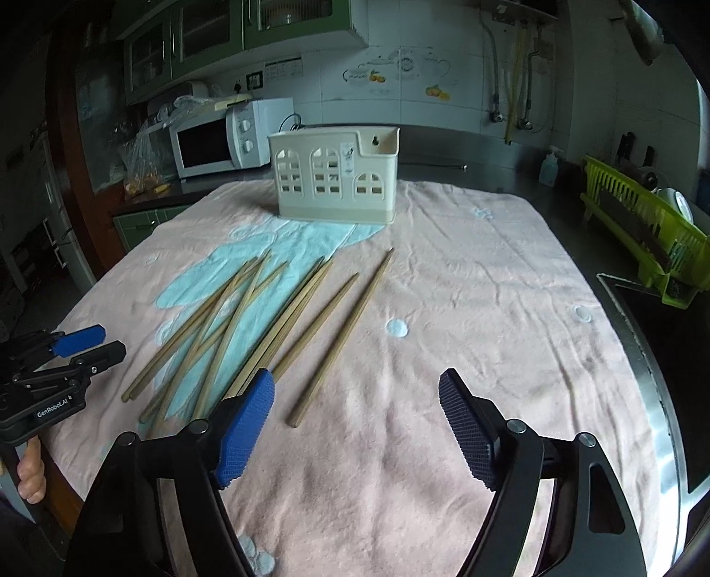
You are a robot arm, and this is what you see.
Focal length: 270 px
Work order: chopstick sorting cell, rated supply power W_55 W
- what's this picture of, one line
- An open gripper facing loose wooden chopsticks and a cream basket on a pink cloth in a kitchen.
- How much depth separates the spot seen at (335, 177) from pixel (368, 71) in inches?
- 17.1 inches
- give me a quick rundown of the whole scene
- A kitchen work surface is covered with a pink cloth that has a light blue patterned area, and a bunch of wooden chopsticks lies loose on it in front of a cream plastic basket. Black gripper jaws with blue pads come in from the bottom, and part of another gripper with a hand shows at the left. Behind are green cabinets, a white microwave and a tiled wall, with a green dish rack on the right.
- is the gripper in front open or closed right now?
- It's open, with a wide gap between the two blue-padded jaws.
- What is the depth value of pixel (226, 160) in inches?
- 31.8 inches
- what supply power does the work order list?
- W_55 W
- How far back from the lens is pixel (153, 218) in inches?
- 32.1 inches
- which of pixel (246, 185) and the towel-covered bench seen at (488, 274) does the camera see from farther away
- pixel (246, 185)
